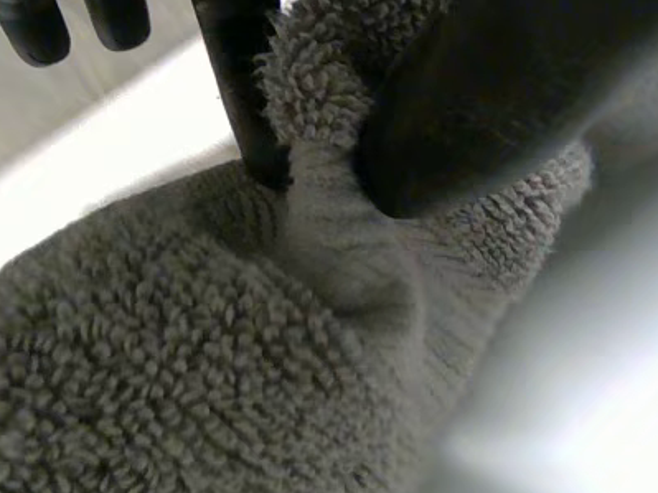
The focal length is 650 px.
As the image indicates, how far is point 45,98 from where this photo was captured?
2.086ft

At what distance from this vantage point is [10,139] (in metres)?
0.619

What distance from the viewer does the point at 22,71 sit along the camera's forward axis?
617 mm

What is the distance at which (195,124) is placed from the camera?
19.12 inches

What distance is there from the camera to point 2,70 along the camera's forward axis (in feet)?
1.985

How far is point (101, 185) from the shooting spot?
46.5 centimetres

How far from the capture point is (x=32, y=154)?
24.35 inches

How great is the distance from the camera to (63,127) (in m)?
0.649

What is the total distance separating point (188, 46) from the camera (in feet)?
2.342
